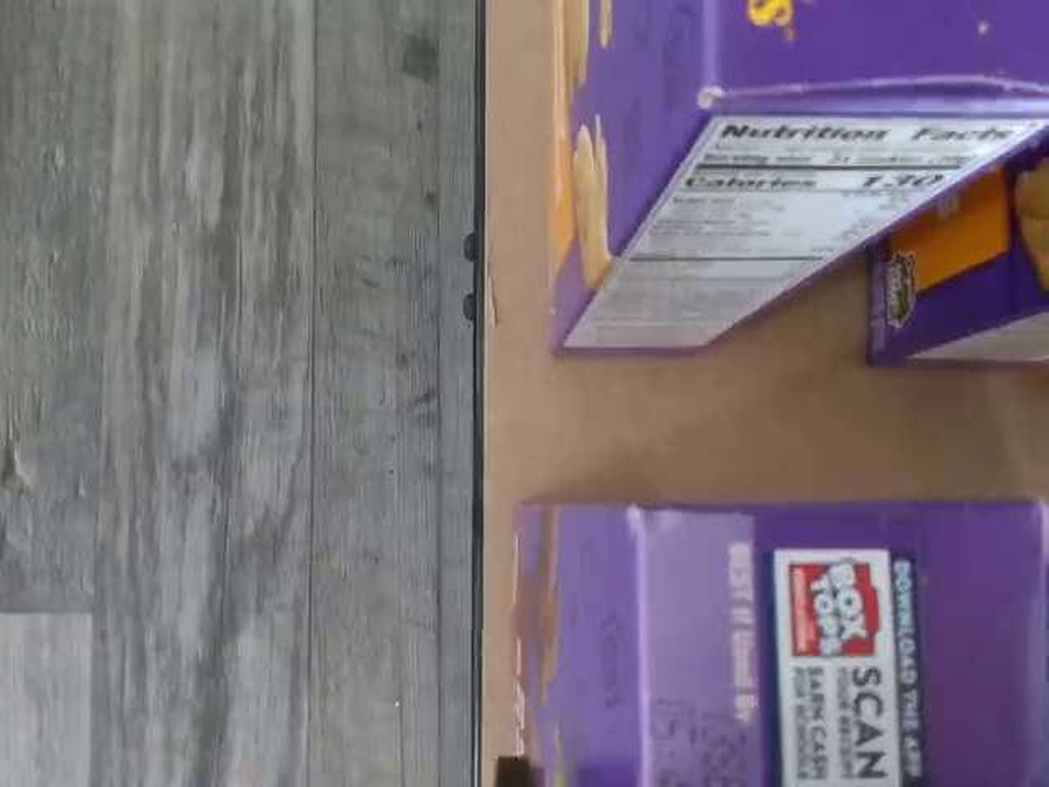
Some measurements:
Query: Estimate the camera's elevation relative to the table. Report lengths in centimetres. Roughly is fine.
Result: It's 31 cm up.
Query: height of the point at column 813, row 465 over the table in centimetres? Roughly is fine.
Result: It's 0 cm up.
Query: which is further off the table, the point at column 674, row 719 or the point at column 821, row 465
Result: The point at column 674, row 719 is higher.
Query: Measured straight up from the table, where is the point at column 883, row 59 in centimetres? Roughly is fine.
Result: It's 20 cm up.
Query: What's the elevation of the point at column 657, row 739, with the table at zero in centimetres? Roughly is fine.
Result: It's 20 cm up.
